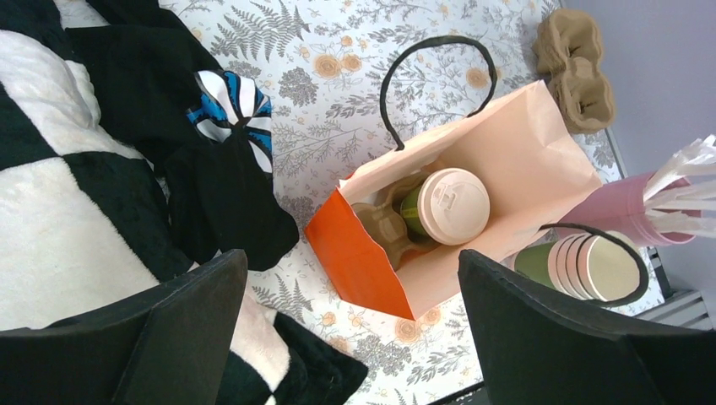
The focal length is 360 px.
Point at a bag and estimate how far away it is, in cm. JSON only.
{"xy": [511, 143], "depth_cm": 37.2}
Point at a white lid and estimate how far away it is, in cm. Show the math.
Location: (453, 200)
Edges: (419, 212), (488, 200)
Apparent size = √((488 - 419)² + (212 - 200)²) = 70 px
True size ≈ 8.4 cm
Depth = focal length · true size / apparent size = 360 · 8.4 / 70 = 43.2 cm
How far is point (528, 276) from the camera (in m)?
0.549
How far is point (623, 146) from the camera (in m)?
0.734
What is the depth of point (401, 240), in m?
0.494
